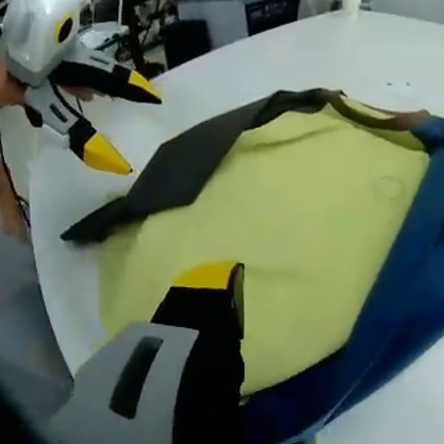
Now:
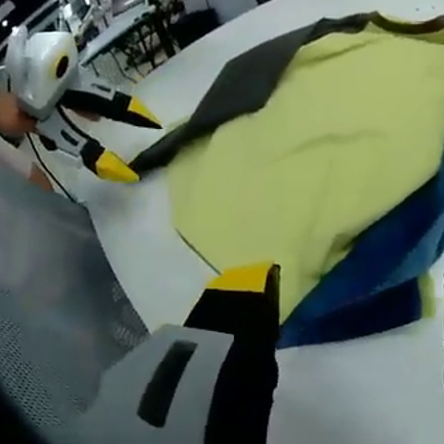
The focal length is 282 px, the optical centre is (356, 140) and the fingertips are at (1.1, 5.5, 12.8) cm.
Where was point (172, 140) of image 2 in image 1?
[109, 216]
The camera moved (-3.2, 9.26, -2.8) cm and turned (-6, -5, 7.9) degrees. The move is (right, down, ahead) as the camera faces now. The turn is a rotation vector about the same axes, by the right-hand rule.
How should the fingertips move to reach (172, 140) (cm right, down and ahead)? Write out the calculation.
In image 1: (109, 216)
Lens distortion: too large to triangulate
Estimated depth ≈ 25.6 cm
Right of the camera ≈ -19.8 cm
Down from the camera ≈ -0.1 cm
Offset = (right, down, depth) − fingertips = (-19.8, -0.1, 25.6) − (1.1, 5.5, 12.8) = (-20.9, -5.6, 12.8) cm
Would closing now pinch that exact spot? no
